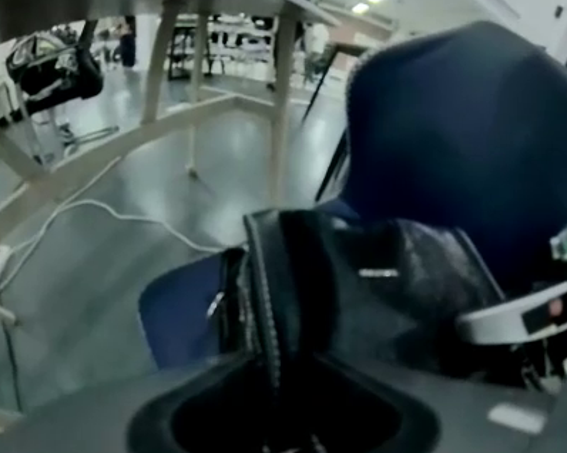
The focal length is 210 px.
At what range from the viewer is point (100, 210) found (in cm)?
79.7

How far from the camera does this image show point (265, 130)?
5.336 feet

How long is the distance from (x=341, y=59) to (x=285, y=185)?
12.372 feet

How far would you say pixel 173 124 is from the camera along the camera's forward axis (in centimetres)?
51.9

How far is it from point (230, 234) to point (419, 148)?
730 millimetres

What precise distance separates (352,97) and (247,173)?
950 mm

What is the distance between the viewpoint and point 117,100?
5.816 feet

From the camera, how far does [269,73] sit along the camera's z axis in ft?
9.806

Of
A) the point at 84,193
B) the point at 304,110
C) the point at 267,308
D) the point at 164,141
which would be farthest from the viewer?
the point at 304,110

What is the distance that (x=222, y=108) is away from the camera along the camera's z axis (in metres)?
0.663

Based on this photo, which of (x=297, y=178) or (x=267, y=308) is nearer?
(x=267, y=308)

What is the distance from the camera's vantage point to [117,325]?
51.7 cm

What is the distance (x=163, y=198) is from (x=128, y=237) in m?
0.251

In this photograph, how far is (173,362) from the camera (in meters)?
0.177

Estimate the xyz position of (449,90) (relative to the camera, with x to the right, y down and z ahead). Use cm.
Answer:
(21.4, -18.1, 21.8)

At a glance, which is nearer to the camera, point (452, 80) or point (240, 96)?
point (452, 80)

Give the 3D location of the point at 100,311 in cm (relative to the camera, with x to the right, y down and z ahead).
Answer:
(-59.0, 26.2, 53.0)

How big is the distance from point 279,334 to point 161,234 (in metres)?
0.840

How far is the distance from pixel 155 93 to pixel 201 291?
49.1cm

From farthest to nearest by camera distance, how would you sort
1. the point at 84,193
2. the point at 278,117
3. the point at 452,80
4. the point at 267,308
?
the point at 84,193 → the point at 278,117 → the point at 452,80 → the point at 267,308

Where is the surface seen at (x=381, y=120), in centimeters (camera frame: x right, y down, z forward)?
(13.6, -15.1, 27.6)

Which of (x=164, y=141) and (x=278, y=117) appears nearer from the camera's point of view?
(x=278, y=117)

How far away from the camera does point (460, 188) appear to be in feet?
0.804
